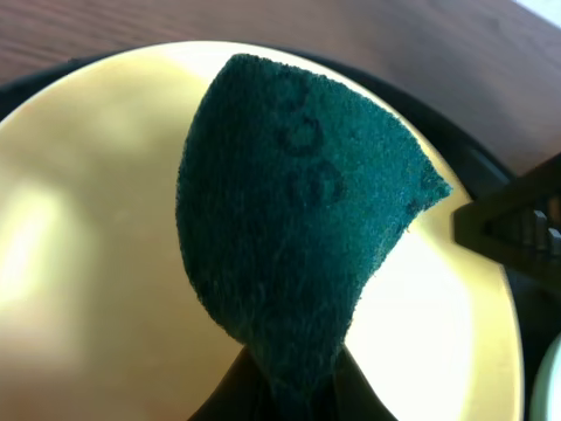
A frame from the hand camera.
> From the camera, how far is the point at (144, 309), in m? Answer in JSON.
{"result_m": 0.117}
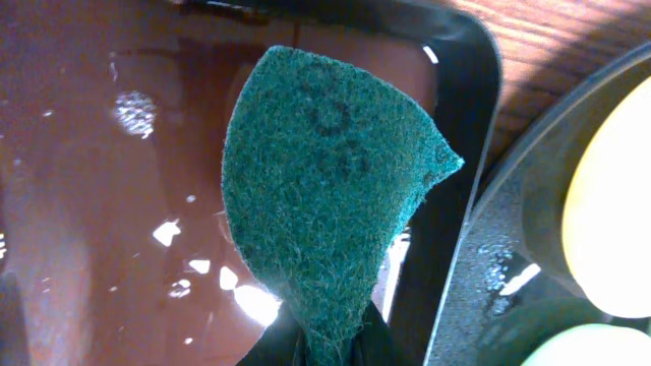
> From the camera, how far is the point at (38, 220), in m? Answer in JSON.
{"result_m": 0.119}
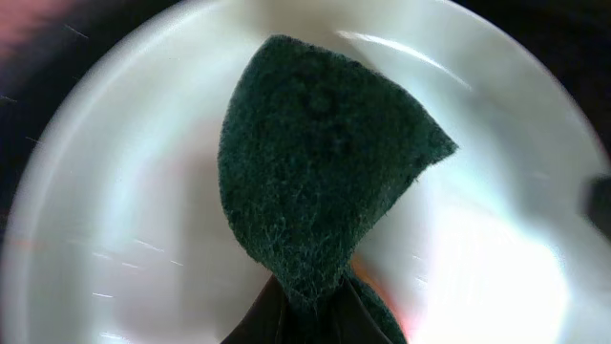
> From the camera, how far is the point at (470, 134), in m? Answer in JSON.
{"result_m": 0.118}
